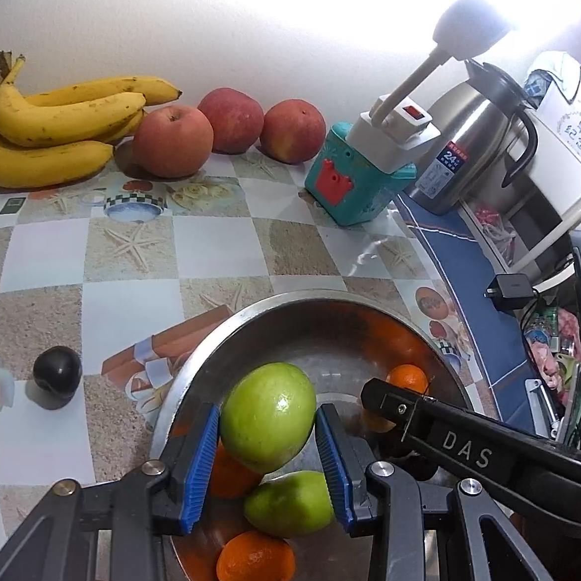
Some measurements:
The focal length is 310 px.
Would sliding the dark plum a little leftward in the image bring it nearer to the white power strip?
no
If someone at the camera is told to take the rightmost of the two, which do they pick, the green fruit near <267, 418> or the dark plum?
the green fruit
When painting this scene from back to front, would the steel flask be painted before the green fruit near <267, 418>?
yes
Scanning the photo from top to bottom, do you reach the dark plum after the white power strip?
yes
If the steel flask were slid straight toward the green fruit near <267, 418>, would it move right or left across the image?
left
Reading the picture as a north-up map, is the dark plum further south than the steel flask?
yes
